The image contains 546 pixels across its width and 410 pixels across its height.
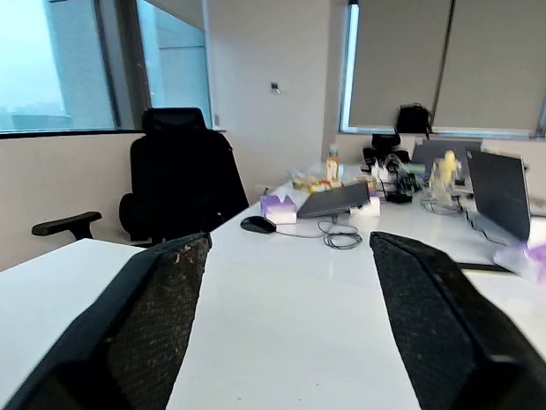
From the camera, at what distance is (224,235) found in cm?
68.5

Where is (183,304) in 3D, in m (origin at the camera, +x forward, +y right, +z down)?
(0.076, -0.026, 0.029)

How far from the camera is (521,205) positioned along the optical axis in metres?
0.63

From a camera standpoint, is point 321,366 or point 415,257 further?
point 321,366

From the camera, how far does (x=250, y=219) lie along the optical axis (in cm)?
73.3

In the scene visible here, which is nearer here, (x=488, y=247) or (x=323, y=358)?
(x=323, y=358)

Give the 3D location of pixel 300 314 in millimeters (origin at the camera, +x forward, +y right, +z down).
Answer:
(400, 42, 169)

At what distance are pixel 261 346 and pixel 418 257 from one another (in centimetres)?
32.5

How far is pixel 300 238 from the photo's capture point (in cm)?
68.3

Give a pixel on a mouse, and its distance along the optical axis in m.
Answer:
[257,225], 0.709 m

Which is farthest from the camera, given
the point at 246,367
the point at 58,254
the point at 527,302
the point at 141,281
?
the point at 58,254

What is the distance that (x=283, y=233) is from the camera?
0.71 metres

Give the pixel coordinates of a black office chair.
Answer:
(183,168)

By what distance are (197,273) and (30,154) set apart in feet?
4.10

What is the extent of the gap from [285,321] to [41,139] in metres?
1.15

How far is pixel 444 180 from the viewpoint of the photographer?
1.05 meters

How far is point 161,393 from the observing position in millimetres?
64

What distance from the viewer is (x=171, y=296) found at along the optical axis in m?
0.07

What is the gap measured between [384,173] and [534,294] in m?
0.90
